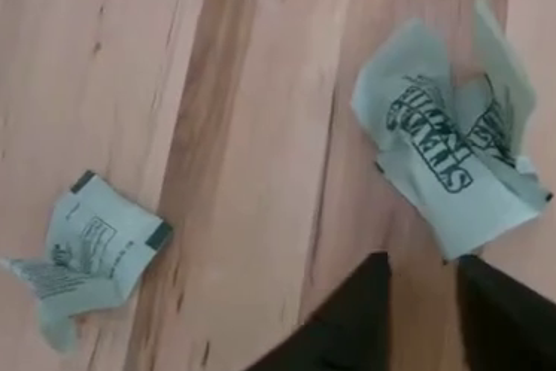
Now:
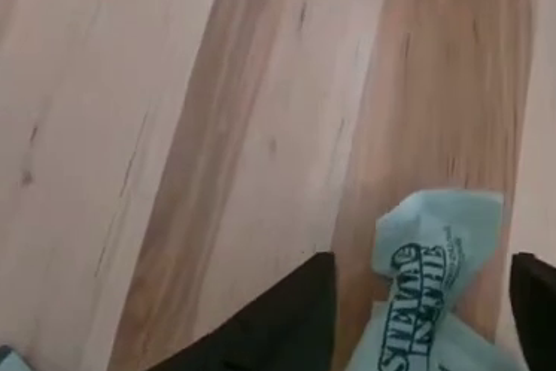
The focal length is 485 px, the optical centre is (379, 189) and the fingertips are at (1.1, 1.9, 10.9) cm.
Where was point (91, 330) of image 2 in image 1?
[149, 154]
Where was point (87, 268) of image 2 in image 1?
[143, 110]
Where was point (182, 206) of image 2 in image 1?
[213, 52]
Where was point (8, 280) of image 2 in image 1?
[88, 123]
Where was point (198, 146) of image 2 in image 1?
[223, 4]
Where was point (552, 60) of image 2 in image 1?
out of view
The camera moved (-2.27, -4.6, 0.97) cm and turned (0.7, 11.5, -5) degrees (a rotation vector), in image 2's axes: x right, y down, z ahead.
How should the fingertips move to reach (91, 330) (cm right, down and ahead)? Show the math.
Same point in image 1: (149, 154)
Lens distortion: small
Without the rotation = (149, 154) rotated by (-0.7, -11.5, 5) degrees = (20, 129)
Disparity in y = 129 − 330 = -201 px
Pixels from centre = 129 − 189 = -60 px
Depth = (focal length × move down − pixels from centre × move ahead) / disparity = (485 × (-4.6) − (-60) × 0.97) / (-201) = (-2231 − (-58.2)) / (-201) = -2172.8 / (-201) = 10.8 cm
Right of the camera = (x − centre x) × depth / focal length = (91 − 379) × 10.8 / 485 = -6.4 cm
Down from the camera = (y − centre y) × depth / focal length = (330 − 189) × 10.8 / 485 = 3.1 cm
Offset = (right, down, depth) − fingertips = (-6.4, 3.1, 10.8) − (1.1, 1.9, 10.9) = (-7.5, 1.2, -0.1) cm
Between the fingers? no
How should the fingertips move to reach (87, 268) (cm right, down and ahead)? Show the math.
Same point in image 1: (143, 110)
Lens distortion: small
Without the rotation = (143, 110) rotated by (-0.7, -11.5, 5) degrees = (18, 79)
Disparity in y = 79 − 268 = -189 px
Pixels from centre = 79 − 189 = -110 px
Depth = (focal length × move down − pixels from centre × move ahead) / disparity = (485 × (-4.6) − (-110) × 0.97) / (-189) = (-2231 − (-106.7)) / (-189) = -2124.3 / (-189) = 11.2 cm
Right of the camera = (x − centre x) × depth / focal length = (87 − 379) × 11.2 / 485 = -6.7 cm
Down from the camera = (y − centre y) × depth / focal length = (268 − 189) × 11.2 / 485 = 1.8 cm
Offset = (right, down, depth) − fingertips = (-6.7, 1.8, 11.2) − (1.1, 1.9, 10.9) = (-7.8, -0.1, 0.3) cm
Between the fingers? no
